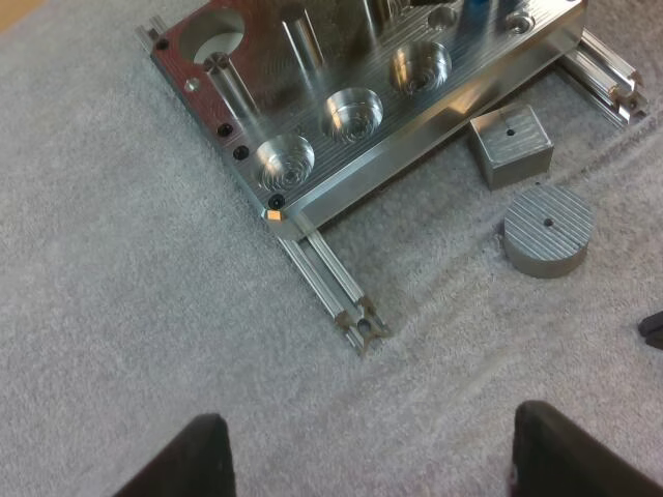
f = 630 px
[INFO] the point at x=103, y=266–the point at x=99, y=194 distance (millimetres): 62
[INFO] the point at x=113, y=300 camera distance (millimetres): 447
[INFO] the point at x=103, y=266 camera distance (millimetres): 460
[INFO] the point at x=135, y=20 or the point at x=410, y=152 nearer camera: point at x=410, y=152
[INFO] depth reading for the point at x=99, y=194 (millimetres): 486
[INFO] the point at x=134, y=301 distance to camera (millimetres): 443
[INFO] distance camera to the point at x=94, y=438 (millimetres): 410
